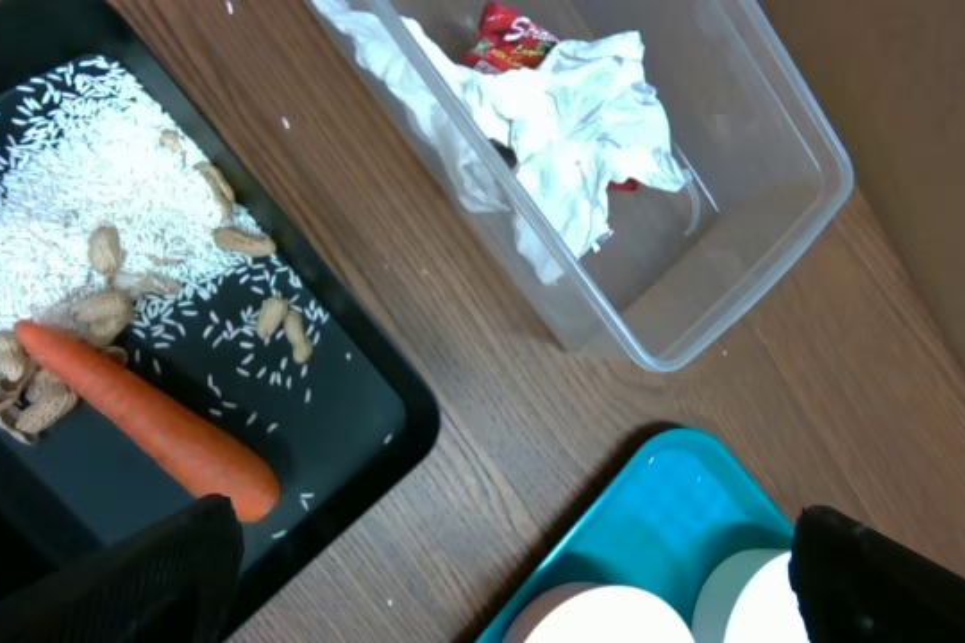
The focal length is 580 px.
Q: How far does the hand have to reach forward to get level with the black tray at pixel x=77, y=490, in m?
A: 0.135 m
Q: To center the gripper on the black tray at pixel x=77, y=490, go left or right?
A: left
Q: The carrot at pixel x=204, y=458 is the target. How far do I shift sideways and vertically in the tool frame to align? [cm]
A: left: 14.3 cm, down: 9.9 cm
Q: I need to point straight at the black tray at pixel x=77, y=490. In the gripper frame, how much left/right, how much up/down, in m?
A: left: 0.205 m, down: 0.115 m
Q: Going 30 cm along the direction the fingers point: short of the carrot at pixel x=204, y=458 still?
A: nope
